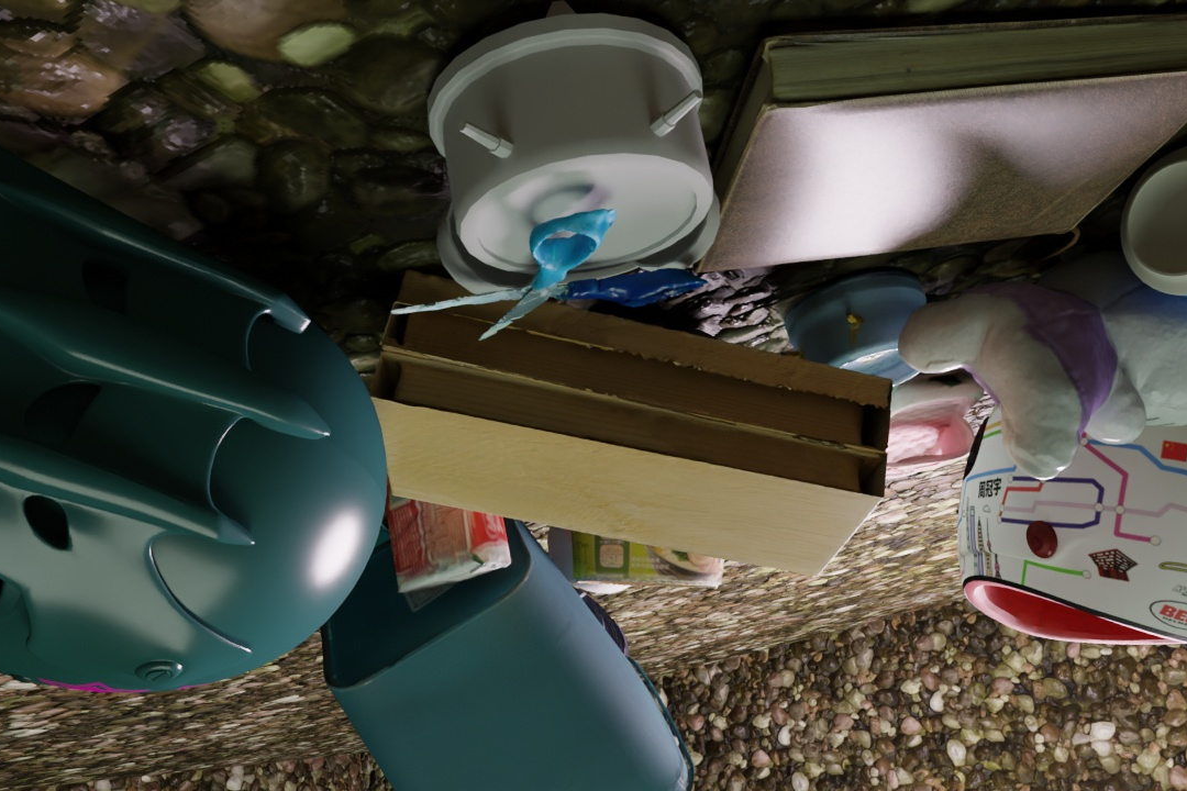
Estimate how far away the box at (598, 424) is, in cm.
53.3
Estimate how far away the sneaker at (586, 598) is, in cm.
88.4
